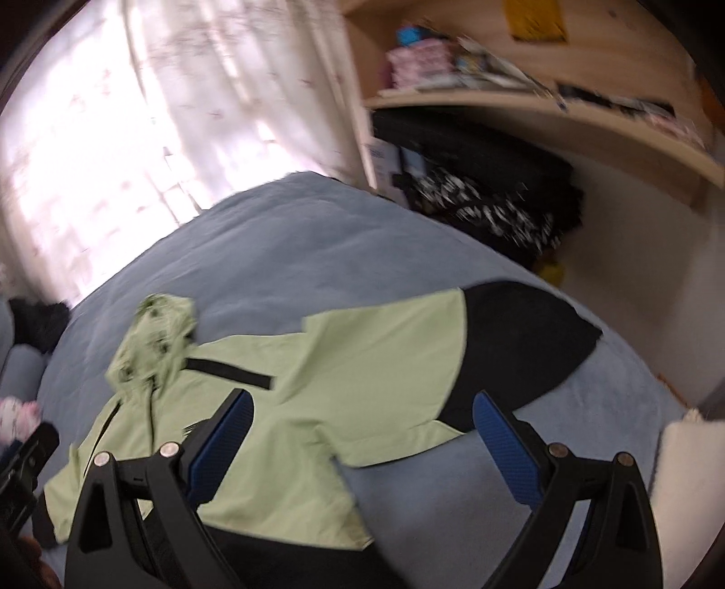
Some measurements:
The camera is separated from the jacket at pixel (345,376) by 32.3 cm.
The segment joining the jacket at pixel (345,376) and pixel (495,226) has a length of 58.2 cm.
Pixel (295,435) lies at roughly 26.8 cm from the camera.
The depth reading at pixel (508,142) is 59.8 cm.
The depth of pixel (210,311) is 48.6 cm.
